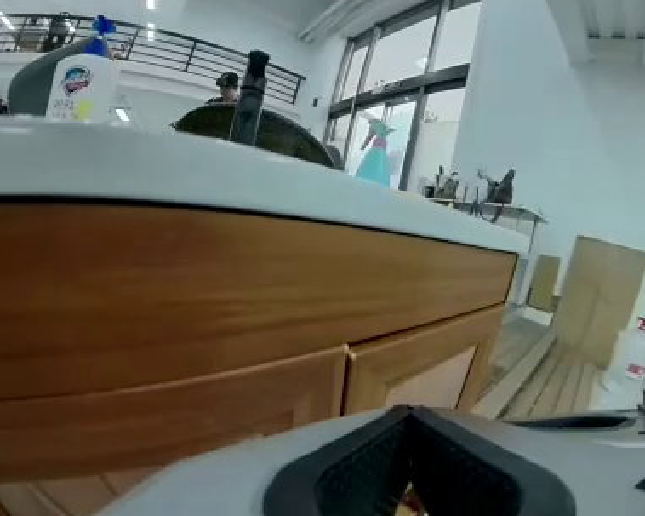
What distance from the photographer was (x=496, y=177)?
210.0 cm

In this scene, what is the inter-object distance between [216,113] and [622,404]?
7.118 feet

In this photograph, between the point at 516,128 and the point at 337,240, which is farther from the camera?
the point at 516,128

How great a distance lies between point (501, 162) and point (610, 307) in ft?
5.553

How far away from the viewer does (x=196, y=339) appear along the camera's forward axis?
110 mm

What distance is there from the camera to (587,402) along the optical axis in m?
0.719

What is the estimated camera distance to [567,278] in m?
1.469

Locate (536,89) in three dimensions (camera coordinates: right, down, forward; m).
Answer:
(1.904, -1.737, 1.686)

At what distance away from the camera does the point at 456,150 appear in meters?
2.493

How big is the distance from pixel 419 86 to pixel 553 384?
4.000m

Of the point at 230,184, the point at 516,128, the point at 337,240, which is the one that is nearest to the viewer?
the point at 230,184

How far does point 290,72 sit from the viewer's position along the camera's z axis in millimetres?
5658

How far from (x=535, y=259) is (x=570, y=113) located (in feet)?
4.688

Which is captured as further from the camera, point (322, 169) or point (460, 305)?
point (460, 305)

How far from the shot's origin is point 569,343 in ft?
4.549

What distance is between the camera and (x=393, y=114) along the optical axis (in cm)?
376.6

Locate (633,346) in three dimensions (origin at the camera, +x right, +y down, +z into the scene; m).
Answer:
(1.795, 0.516, 0.740)
